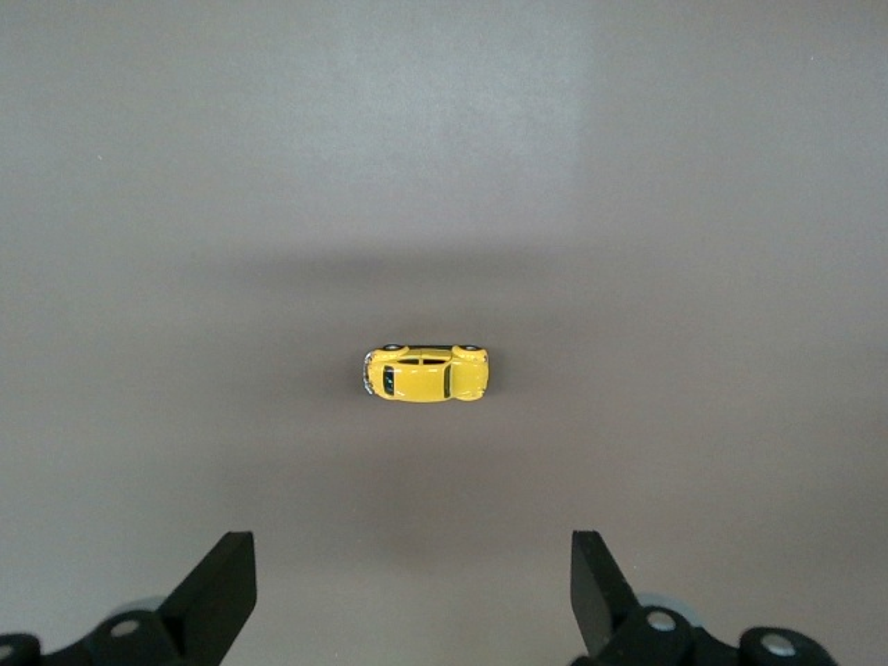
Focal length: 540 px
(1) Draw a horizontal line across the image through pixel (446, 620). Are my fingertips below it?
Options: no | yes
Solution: no
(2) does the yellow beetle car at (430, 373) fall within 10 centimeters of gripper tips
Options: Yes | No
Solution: No
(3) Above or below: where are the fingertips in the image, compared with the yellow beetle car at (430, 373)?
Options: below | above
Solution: below
